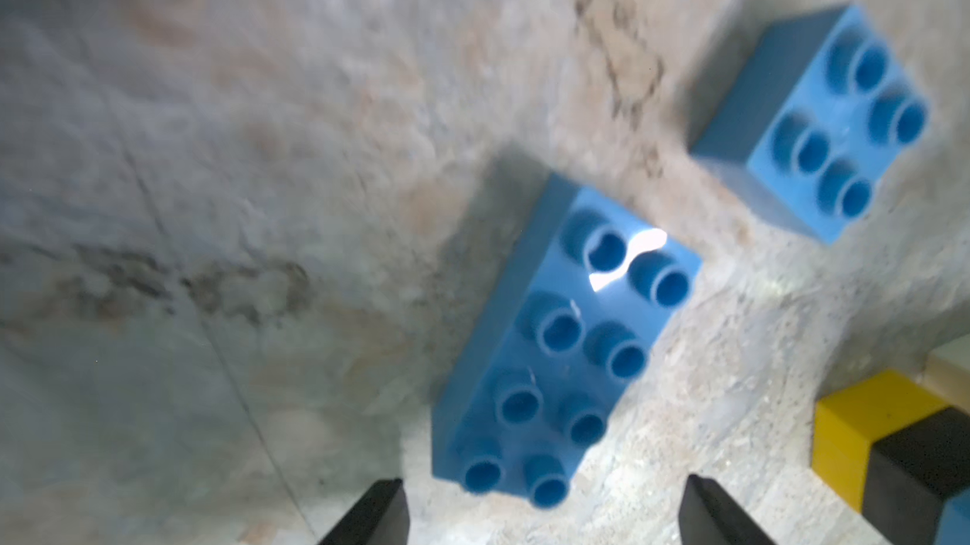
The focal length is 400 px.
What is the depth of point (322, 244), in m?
0.078
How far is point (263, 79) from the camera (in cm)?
6.7
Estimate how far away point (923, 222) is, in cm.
11.8
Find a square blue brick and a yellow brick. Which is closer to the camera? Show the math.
Square blue brick: at (820, 114), depth ≈ 7.6 cm
Yellow brick: at (883, 405), depth ≈ 12.6 cm
Depths: 7.6 < 12.6
Answer: square blue brick
